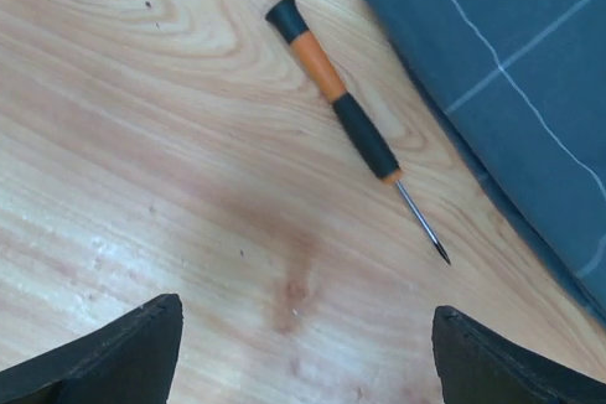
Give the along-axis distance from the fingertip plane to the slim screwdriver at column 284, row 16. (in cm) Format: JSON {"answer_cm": 13.3}
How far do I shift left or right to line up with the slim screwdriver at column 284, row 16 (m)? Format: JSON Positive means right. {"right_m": -0.012}
